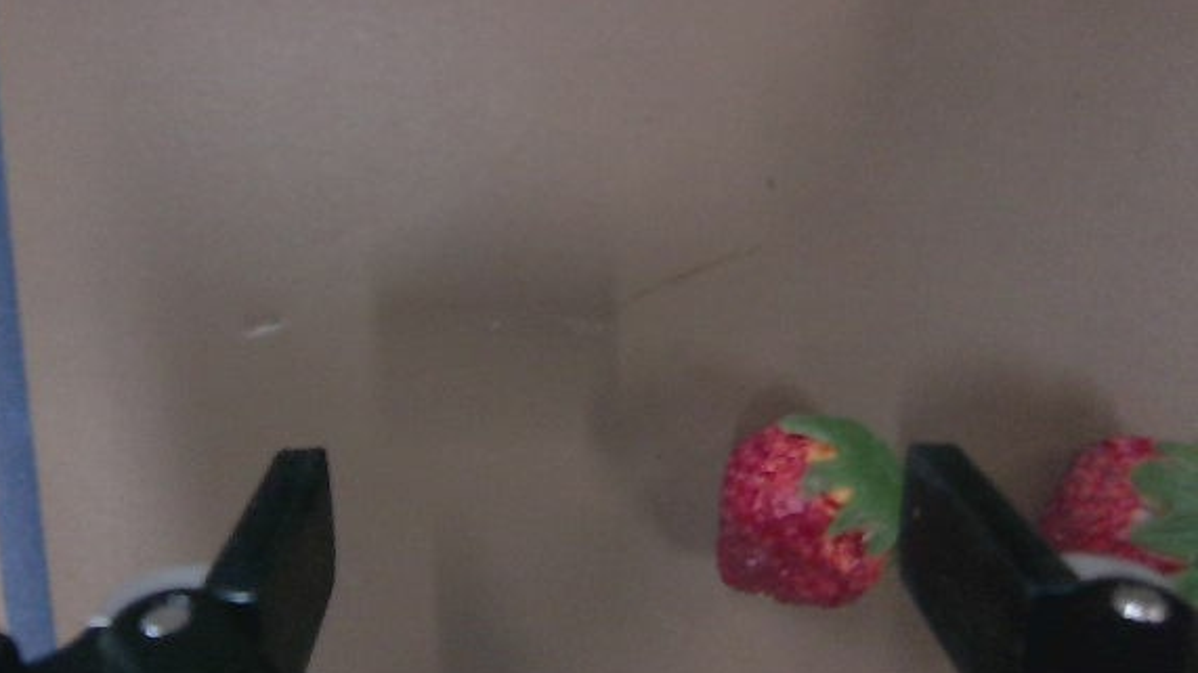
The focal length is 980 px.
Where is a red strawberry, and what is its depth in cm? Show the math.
Position in the image: (808, 514)
Edges: (802, 601), (817, 415)
Apparent size = sqrt((817 - 802)**2 + (601 - 415)**2) = 187 px
True size ~ 3.0 cm
Depth = focal length * true size / apparent size = 980 * 3.0 / 187 = 15.7 cm
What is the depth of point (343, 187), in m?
0.17
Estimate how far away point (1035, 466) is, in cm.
18.3
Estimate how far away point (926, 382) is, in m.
0.18
